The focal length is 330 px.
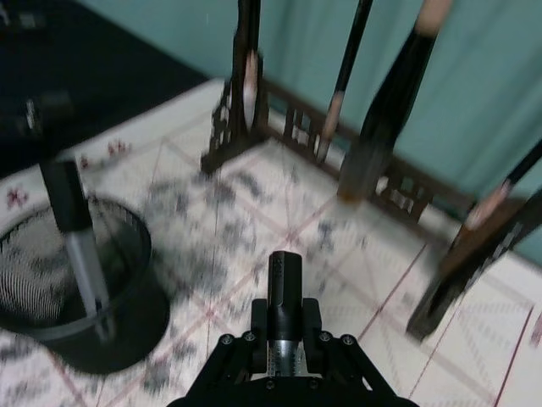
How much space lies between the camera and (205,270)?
0.950 ft

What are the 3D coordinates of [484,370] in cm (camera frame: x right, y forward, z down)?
(16.5, 25.3, 12.8)

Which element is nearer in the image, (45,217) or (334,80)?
(45,217)

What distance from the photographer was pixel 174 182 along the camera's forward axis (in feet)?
1.15

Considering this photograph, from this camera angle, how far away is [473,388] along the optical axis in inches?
9.63

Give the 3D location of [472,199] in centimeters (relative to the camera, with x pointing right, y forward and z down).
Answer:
(13.4, 21.8, -0.2)

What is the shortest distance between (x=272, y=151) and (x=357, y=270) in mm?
171

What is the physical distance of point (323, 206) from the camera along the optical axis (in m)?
0.34

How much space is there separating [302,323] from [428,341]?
0.17 metres

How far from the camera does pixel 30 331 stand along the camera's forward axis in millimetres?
164

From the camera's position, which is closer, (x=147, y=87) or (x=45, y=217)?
(x=45, y=217)

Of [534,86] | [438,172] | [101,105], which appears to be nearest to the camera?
[534,86]

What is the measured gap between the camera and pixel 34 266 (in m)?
0.23

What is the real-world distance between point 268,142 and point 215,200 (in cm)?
10.8

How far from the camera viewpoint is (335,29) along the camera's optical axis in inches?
13.28

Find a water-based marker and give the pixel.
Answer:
[285, 284]

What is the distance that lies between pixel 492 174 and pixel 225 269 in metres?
0.26

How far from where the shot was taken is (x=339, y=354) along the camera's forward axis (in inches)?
5.38
